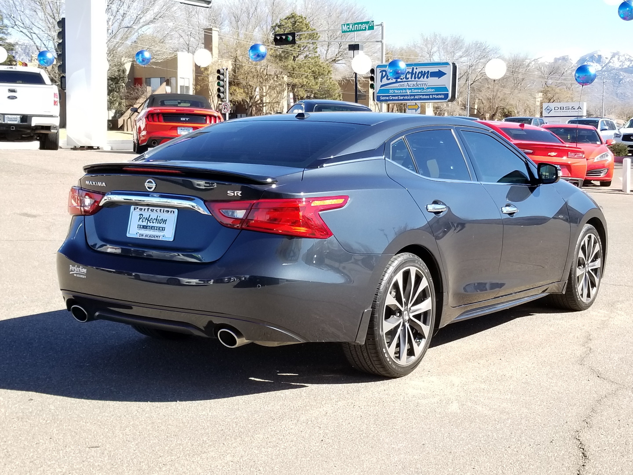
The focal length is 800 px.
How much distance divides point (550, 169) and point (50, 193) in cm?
894

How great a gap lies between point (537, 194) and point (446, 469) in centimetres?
317

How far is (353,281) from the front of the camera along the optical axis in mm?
4297

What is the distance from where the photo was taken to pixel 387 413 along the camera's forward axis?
4.20 metres

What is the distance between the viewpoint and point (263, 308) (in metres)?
4.09

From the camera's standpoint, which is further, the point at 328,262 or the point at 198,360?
the point at 198,360

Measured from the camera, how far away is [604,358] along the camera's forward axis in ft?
17.5

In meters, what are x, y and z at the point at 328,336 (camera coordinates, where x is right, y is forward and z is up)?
(0.07, 4.31, -0.53)

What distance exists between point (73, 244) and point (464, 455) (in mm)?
2512

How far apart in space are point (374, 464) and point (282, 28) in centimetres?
6677

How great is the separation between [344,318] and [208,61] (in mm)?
32712

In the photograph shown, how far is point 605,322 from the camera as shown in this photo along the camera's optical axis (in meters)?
6.38

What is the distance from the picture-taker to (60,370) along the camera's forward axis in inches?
189

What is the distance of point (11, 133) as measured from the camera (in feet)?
64.5

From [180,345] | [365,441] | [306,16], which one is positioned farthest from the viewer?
[306,16]

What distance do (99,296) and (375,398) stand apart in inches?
64.2

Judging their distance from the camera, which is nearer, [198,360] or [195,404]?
[195,404]

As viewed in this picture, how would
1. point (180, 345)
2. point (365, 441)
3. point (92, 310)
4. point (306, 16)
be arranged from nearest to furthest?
1. point (365, 441)
2. point (92, 310)
3. point (180, 345)
4. point (306, 16)

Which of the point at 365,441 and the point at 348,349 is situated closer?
the point at 365,441

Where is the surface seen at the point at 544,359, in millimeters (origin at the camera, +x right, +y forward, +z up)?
(1502, 5289, -800)

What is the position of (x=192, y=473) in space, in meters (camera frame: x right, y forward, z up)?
(-0.52, 3.36, -0.99)

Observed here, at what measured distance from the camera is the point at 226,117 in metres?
33.9

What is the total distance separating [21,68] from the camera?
19969 millimetres
